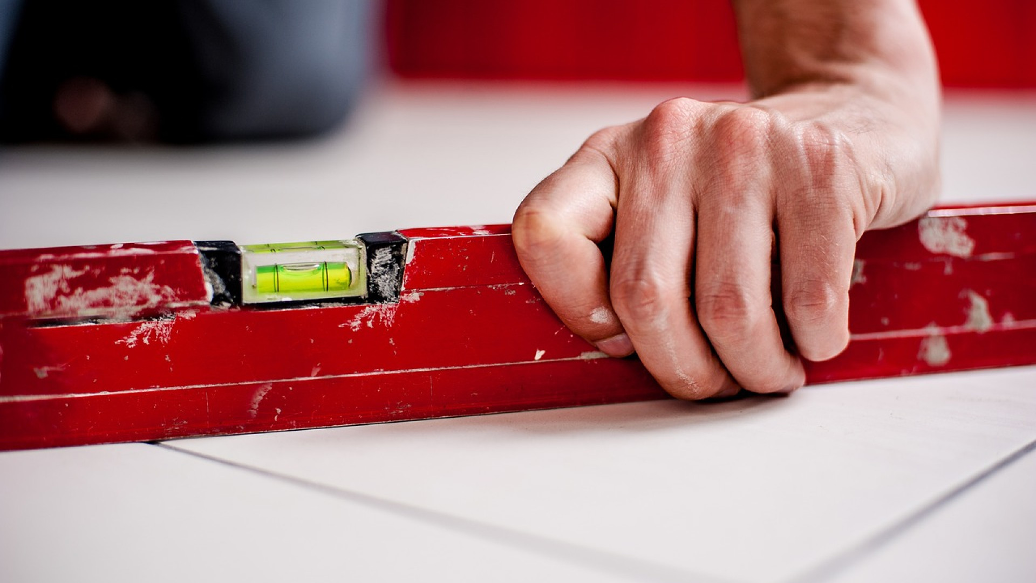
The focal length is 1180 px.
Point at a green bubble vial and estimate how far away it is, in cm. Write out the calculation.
Position in the image: (302, 271)
Edge pixels: (242, 275), (363, 268)
Apparent span = √((363 − 242)² + (275 − 268)²) = 121 px
Real span ≈ 3.7 cm
Distance = focal length × real span ÷ apparent span = 1180 × 3.7 ÷ 121 = 36.1 cm
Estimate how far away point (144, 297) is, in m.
0.34
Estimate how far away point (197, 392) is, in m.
0.35
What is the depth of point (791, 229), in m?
0.36
